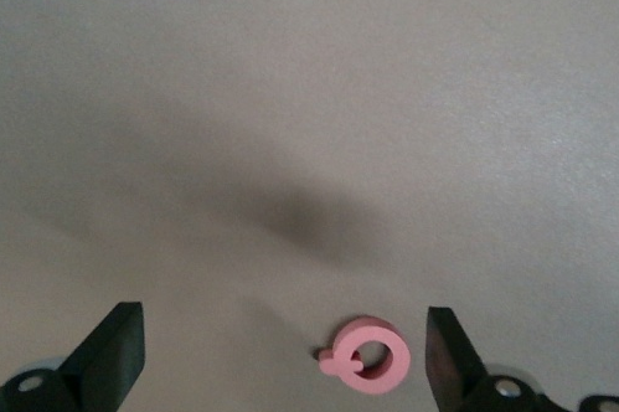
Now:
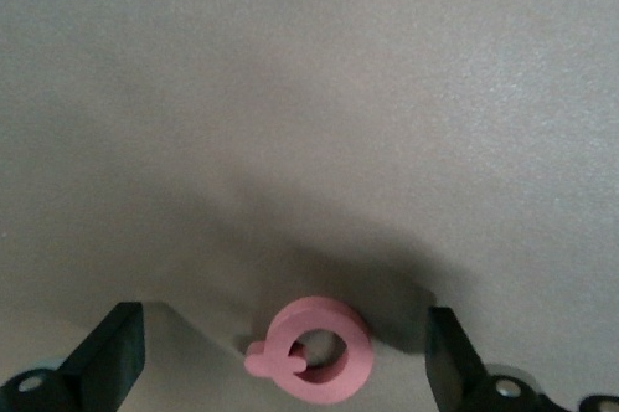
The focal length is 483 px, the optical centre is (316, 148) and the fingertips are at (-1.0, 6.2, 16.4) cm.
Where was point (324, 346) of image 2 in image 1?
[376, 353]
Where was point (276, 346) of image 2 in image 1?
[341, 353]
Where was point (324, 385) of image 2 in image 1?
[375, 380]
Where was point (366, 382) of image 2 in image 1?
[405, 378]
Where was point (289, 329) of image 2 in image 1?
[351, 341]
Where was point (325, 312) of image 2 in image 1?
[376, 328]
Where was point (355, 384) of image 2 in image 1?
[397, 379]
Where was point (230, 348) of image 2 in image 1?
[307, 354]
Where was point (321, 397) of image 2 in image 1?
[374, 389]
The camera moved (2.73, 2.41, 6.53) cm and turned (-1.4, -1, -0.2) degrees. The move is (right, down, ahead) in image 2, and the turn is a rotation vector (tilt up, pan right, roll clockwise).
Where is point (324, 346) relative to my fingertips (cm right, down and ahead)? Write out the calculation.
In image 1: (376, 353)
Lens distortion: small
Without the rotation = (376, 353) rotated by (1.4, 1, 0.2) degrees = (383, 340)
Parallax in x = 383 - 324 = 59 px
Pixels from centre = 383 - 316 = 67 px
Depth = (focal length * move right - pixels from centre * move ahead) / parallax = (483 * 2.73 - 67 * 6.53) / 59 = (1318.59 - 437.51) / 59 = 881.08 / 59 = 14.9 cm
Right of the camera = (x - centre x) * depth / focal length = (324 - 316) * 14.9 / 483 = 0.2 cm
Down from the camera = (y - centre y) * depth / focal length = (346 - 148) * 14.9 / 483 = 6.1 cm
From the fingertips = (right, down, depth) - fingertips = (0.2, 6.1, 14.9) - (-1.0, 6.2, 16.4) = (1.2, -0.1, -1.5) cm
Between the fingers? yes
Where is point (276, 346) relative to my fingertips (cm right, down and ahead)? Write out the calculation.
In image 1: (341, 353)
Lens distortion: small
Without the rotation = (341, 353) rotated by (1.4, 1, 0.2) degrees = (348, 340)
Parallax in x = 348 - 276 = 72 px
Pixels from centre = 348 - 316 = 32 px
Depth = (focal length * move right - pixels from centre * move ahead) / parallax = (483 * 2.73 - 32 * 6.53) / 72 = (1318.59 - 208.96) / 72 = 1109.63 / 72 = 15.4 cm
Right of the camera = (x - centre x) * depth / focal length = (276 - 316) * 15.4 / 483 = -1.3 cm
Down from the camera = (y - centre y) * depth / focal length = (346 - 148) * 15.4 / 483 = 6.3 cm
From the fingertips = (right, down, depth) - fingertips = (-1.3, 6.3, 15.4) - (-1.0, 6.2, 16.4) = (-0.3, 0.1, -1.0) cm
Between the fingers? yes
